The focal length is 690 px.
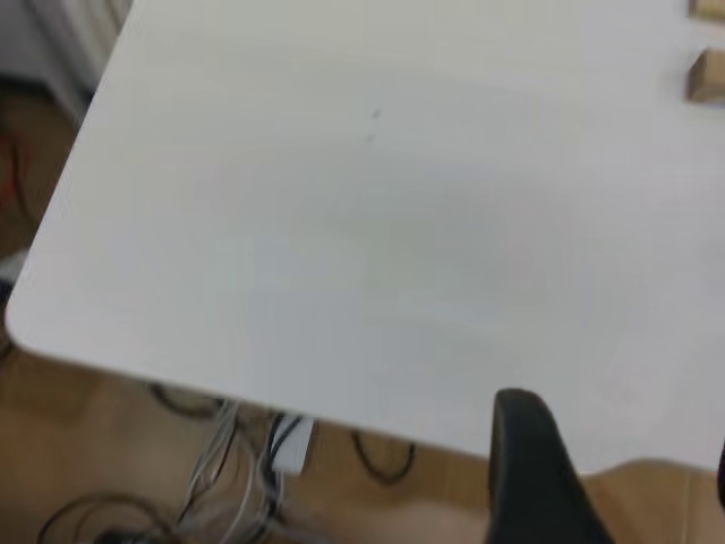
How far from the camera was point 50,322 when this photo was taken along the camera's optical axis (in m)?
0.476

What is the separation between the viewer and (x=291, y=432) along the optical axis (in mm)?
1271

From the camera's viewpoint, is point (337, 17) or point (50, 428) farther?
point (50, 428)

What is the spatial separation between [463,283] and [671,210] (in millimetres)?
162

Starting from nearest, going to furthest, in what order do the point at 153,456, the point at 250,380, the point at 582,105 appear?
the point at 250,380
the point at 582,105
the point at 153,456

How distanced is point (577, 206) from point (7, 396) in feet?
3.852

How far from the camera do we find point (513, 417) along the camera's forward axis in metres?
0.110

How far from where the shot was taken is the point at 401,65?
1.786 ft

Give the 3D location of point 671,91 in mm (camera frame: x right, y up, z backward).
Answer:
(231, 145, -538)

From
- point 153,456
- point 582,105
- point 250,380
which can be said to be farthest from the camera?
point 153,456

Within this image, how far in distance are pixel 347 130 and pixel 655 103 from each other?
23.6cm

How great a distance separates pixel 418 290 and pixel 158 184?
20.6cm

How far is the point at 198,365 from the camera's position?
18.35 inches

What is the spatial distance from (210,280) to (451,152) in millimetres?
201

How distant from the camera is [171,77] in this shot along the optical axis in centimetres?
53.9

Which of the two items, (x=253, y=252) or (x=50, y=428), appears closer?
(x=253, y=252)

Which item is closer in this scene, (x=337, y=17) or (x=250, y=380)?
(x=250, y=380)

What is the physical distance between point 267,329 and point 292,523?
2.776ft

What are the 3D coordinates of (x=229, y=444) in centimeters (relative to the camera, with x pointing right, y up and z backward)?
(-25.7, -30.1, -127.3)

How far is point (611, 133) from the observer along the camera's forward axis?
526mm

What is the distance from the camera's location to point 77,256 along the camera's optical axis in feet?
1.612

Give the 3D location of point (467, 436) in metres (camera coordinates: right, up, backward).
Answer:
(0.063, -0.102, -0.452)

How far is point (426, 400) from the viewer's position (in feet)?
1.506
